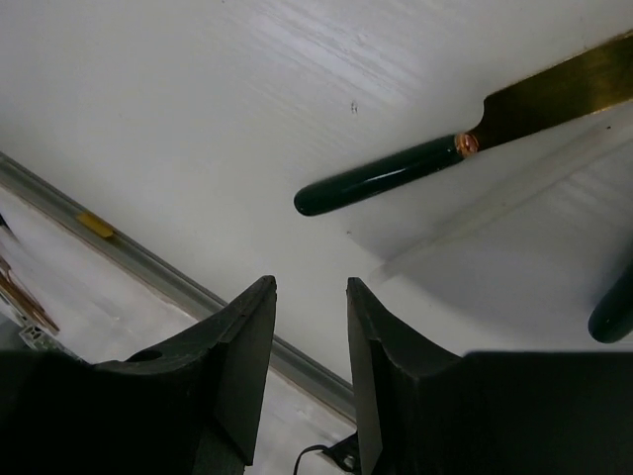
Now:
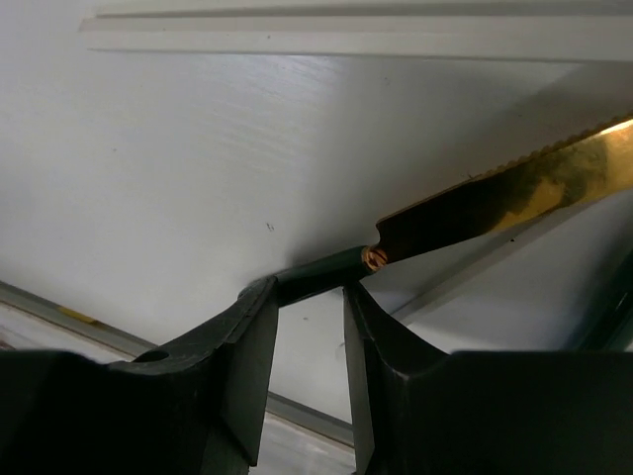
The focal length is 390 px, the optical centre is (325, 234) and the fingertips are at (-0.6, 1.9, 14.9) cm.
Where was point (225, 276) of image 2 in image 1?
[283, 176]
